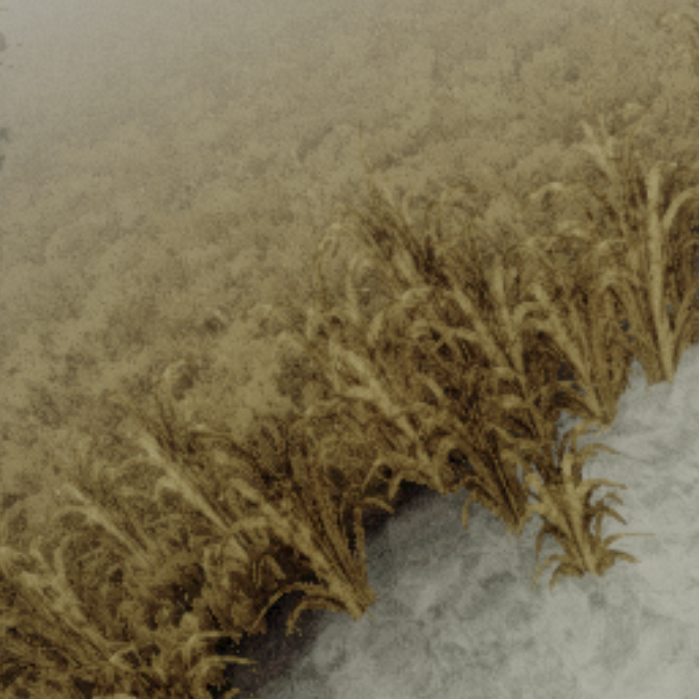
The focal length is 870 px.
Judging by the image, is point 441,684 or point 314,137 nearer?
point 441,684

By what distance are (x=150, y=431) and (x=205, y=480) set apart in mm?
506

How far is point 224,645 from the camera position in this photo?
18.8ft

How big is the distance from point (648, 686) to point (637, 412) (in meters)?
1.93

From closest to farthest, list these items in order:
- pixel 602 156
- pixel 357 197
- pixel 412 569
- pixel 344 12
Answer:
pixel 412 569, pixel 602 156, pixel 357 197, pixel 344 12

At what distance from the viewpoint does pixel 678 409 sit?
18.4 ft

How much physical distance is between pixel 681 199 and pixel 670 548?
6.68 ft

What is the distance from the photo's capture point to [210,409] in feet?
22.5

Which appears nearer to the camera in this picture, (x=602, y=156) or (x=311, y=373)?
(x=602, y=156)

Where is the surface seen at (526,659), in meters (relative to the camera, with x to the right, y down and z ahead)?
(0.99, 1.68, 4.78)

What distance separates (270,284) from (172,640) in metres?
3.57

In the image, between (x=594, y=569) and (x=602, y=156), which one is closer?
(x=594, y=569)

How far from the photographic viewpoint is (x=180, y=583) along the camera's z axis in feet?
19.5

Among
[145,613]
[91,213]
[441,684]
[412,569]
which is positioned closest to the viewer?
[441,684]

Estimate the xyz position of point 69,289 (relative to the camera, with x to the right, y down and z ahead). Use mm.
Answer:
(-3389, -793, 11351)

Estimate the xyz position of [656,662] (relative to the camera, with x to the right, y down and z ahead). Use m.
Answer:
(1.61, 1.61, 4.44)

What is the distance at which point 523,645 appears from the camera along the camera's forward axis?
15.9 ft

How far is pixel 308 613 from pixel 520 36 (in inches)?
331

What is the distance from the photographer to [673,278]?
16.5ft

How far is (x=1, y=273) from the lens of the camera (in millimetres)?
12718

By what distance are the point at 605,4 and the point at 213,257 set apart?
6076mm

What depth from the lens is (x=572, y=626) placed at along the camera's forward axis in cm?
480

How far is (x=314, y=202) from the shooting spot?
996 cm
